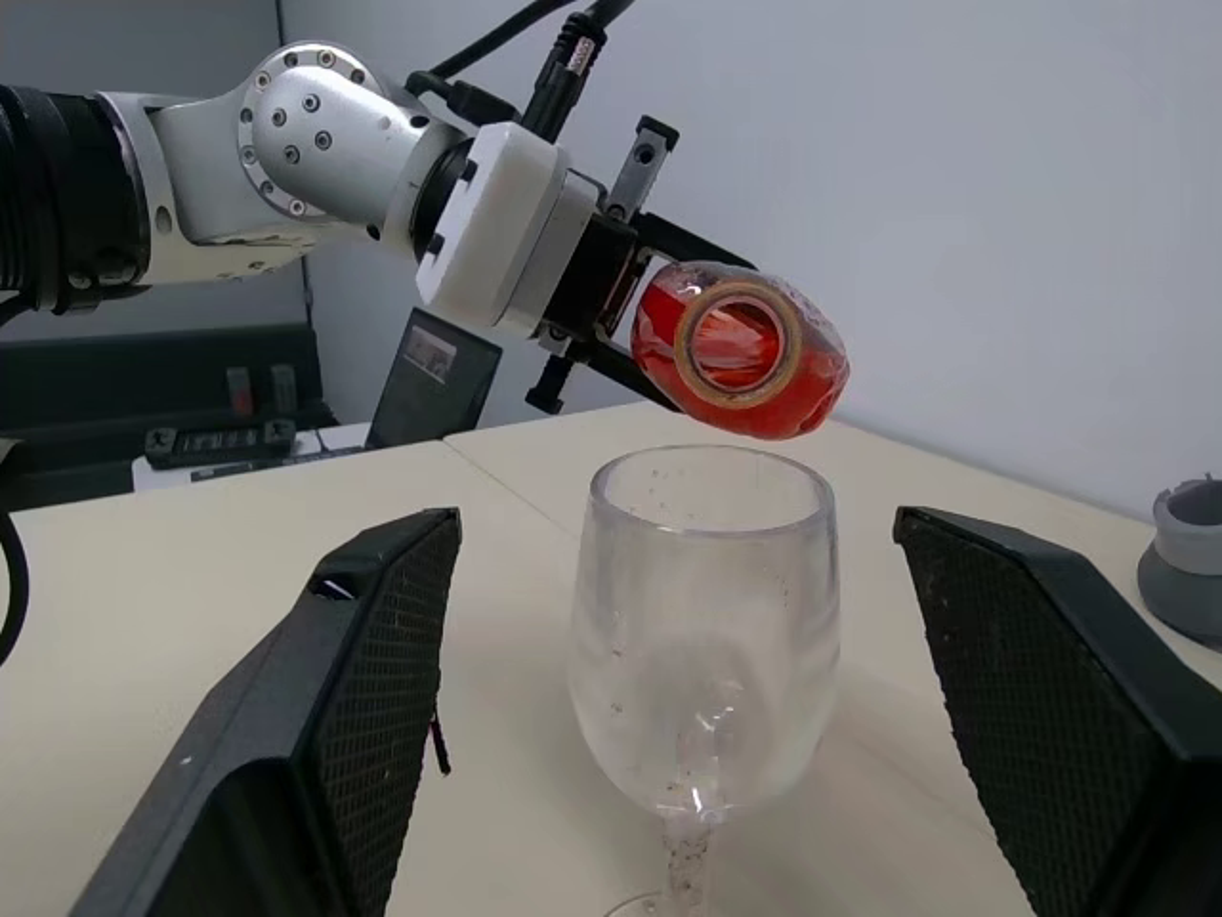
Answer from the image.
### How wide do my fingers need to spread to hold the drink near <749, 365>? Tell me briefly.
The estimated width of the drink near <749, 365> is 0.044 m.

### Quick one: depth of the drink near <749, 365>? Tell me briefly.
Seen from the camera, the drink near <749, 365> lies at a depth of 0.210 m.

### Measure the drink near <749, 365> for me, longest side. Tell me briefly.
The estimate for the length of the drink near <749, 365> is 0.066 m.

